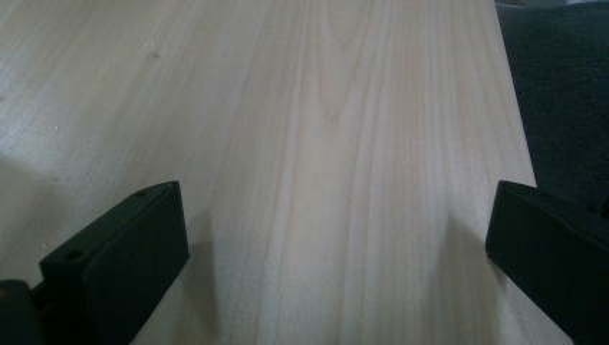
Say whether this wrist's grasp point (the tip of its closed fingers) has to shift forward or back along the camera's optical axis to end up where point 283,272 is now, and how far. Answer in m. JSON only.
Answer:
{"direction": "back", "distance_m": 0.019}

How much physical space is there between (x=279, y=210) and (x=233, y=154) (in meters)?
0.03

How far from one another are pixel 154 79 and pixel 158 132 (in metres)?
0.03

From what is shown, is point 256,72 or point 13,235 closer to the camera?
point 13,235

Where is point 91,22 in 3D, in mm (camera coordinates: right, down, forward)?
(-99, -70, 144)

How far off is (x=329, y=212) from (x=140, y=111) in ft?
0.27

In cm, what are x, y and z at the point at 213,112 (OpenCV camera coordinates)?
(-3.5, -2.3, 12.1)

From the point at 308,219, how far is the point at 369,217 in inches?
0.79

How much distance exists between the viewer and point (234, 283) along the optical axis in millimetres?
93

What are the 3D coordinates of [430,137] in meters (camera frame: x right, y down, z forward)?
(0.047, -0.013, 0.116)

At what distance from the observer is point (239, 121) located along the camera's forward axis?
0.12 m

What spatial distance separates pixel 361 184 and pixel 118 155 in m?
0.09

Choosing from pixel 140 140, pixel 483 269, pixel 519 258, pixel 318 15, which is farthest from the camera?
pixel 318 15

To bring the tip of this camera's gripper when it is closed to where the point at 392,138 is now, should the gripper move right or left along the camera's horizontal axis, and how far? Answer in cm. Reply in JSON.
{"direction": "right", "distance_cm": 2.3}

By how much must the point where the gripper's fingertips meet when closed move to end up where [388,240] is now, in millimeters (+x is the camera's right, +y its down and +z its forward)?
(17, 14, -15)

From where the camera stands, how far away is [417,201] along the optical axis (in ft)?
0.34

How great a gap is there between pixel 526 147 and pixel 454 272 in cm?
5.7

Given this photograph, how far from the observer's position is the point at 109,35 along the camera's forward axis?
0.14m

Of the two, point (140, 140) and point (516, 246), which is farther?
point (140, 140)

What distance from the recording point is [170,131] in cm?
11.7

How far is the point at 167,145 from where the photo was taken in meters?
0.11

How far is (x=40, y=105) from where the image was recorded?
0.12m

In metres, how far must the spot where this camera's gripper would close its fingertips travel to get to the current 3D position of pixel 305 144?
0.02

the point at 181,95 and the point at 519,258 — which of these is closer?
the point at 519,258

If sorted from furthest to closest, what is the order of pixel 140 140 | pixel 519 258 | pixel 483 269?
pixel 140 140, pixel 483 269, pixel 519 258

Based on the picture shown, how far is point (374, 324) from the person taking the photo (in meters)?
0.09

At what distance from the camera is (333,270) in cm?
9.5
